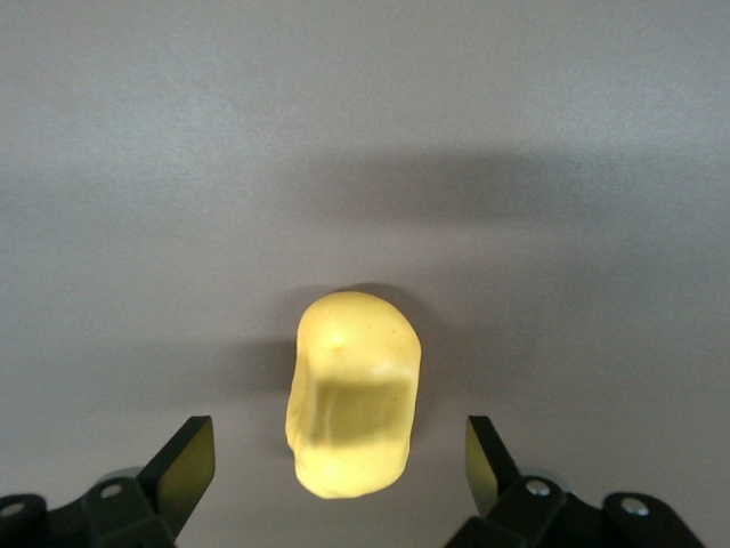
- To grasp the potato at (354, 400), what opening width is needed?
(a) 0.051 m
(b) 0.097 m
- a
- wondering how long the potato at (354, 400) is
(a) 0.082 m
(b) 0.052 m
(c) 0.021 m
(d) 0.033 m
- a
